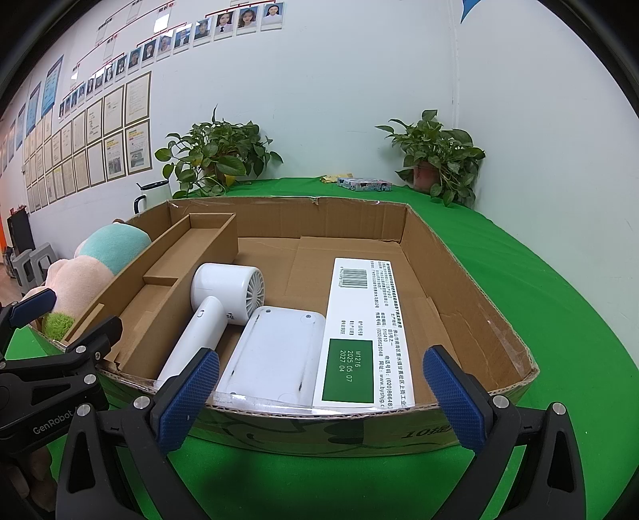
does the surface at 124,181 sit further than 2000 mm away from the lens
Yes or no?

no

Give me the depth of the surface at 207,99. Use mm. A rough figure will do.

around 951 mm

Please report the distance between the lens and the surface at 462,325. Use mm. A rough figure will do.

around 198 mm

